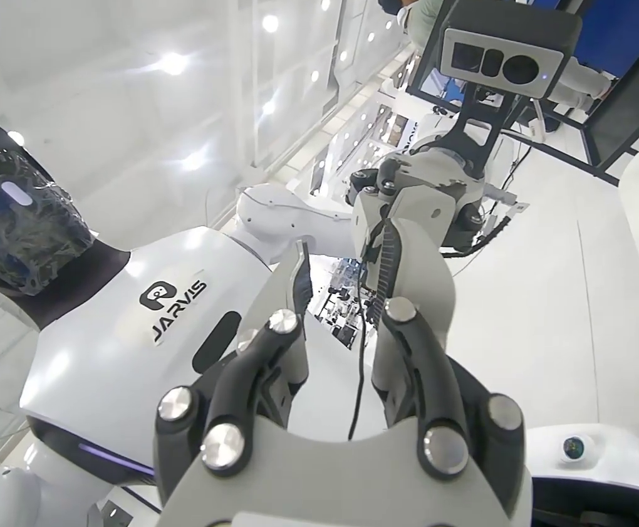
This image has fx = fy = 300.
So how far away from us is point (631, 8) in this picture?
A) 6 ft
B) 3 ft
B
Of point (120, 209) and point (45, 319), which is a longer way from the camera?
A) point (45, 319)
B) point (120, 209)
B
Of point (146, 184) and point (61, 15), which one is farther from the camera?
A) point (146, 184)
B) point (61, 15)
A
